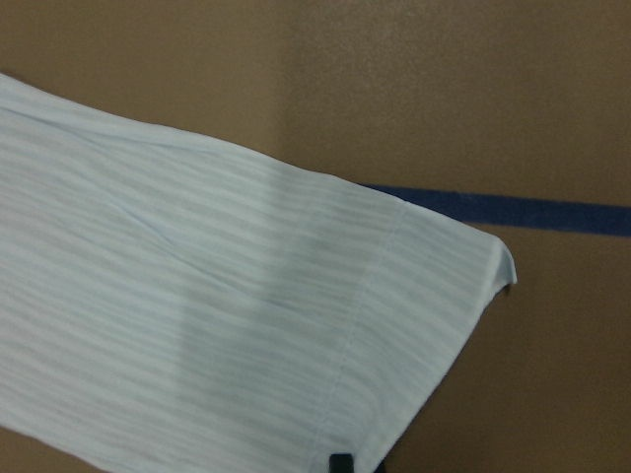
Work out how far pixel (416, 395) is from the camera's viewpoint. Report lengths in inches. 6.1 inches.
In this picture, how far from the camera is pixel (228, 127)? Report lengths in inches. Depth: 6.5 inches.
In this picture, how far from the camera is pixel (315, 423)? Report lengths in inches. I'd estimate 6.2 inches.
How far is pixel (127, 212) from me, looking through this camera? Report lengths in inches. The depth is 6.6 inches.
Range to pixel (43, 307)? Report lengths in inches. It's roughly 6.6 inches from the lens.
